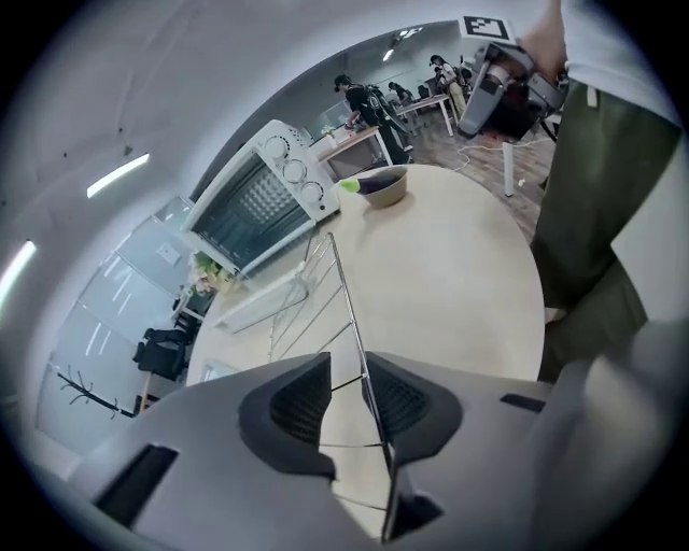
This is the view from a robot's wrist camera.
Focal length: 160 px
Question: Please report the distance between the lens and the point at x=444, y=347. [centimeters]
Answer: 13.3 centimeters

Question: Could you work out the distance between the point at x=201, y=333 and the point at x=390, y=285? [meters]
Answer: 0.728 meters

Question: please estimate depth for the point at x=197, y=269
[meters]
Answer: 0.459 meters

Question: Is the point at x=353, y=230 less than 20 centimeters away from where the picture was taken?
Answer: No

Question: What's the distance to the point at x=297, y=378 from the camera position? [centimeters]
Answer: 7.5 centimeters

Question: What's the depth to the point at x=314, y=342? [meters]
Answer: 0.214 meters

